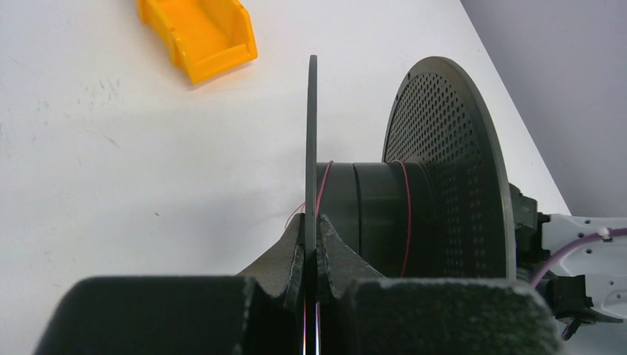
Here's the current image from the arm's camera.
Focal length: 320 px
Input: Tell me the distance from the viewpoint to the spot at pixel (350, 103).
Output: 59.0 cm
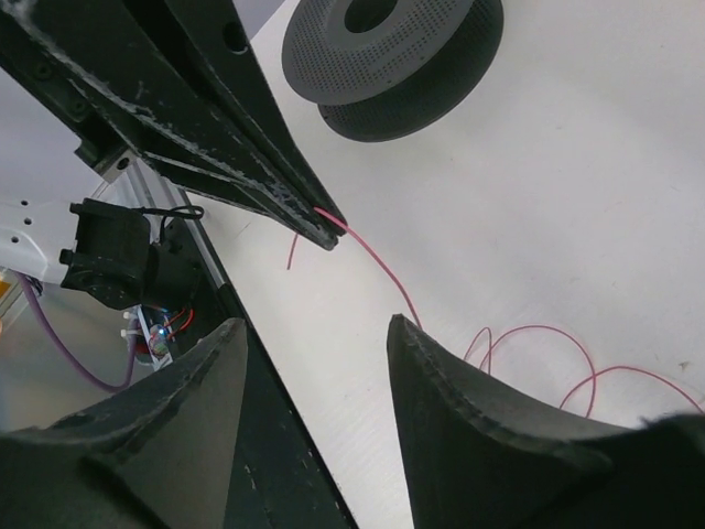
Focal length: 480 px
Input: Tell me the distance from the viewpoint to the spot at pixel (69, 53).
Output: 10.8 cm
